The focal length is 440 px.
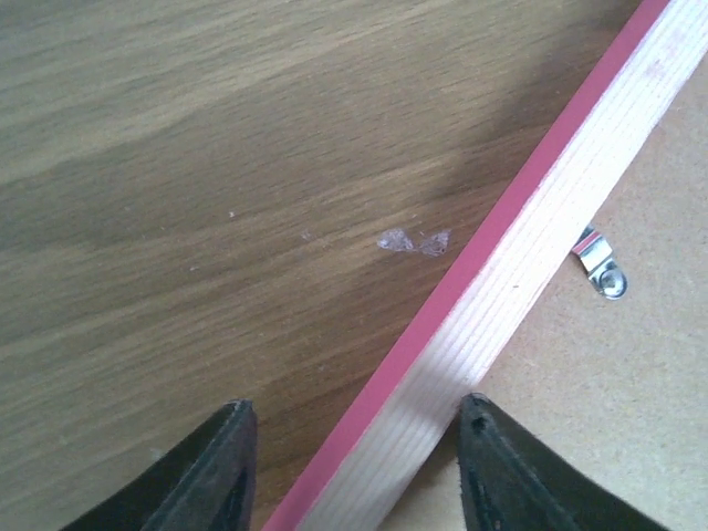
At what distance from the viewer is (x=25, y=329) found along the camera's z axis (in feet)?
0.315

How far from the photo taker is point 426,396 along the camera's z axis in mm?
89

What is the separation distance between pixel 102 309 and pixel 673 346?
0.461ft

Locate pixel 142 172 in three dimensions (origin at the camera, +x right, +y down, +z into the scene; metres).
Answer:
(-0.048, -0.023, 0.099)

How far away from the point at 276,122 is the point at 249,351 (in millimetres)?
55

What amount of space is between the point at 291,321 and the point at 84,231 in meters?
0.051

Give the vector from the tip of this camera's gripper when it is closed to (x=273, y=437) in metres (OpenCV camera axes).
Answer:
(-0.019, 0.005, 0.007)

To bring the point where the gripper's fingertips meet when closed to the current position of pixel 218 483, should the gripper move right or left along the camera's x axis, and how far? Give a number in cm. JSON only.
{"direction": "left", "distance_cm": 2.2}

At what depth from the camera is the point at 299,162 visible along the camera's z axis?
10.4cm

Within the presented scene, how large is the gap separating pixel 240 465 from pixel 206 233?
0.167ft

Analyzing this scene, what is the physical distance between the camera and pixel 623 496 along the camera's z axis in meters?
0.109

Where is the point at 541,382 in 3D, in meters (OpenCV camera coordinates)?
(0.047, 0.028, 0.108)

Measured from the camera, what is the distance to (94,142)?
9.8 centimetres

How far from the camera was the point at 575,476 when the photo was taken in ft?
0.203

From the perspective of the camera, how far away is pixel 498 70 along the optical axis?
0.110 m

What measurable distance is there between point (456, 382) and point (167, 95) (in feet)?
0.299

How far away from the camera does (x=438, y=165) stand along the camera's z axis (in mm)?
108

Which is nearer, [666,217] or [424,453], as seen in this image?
[424,453]

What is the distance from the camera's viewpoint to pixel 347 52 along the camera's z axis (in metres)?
0.105

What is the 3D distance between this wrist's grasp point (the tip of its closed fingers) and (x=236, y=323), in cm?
3.6

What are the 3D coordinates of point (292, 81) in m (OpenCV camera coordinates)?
(-0.014, -0.045, 0.104)

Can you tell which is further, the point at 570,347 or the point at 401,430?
the point at 570,347

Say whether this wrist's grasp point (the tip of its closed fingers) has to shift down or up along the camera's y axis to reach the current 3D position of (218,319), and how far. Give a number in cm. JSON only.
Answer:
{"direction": "up", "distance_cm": 2.3}

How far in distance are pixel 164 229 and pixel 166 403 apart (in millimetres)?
40
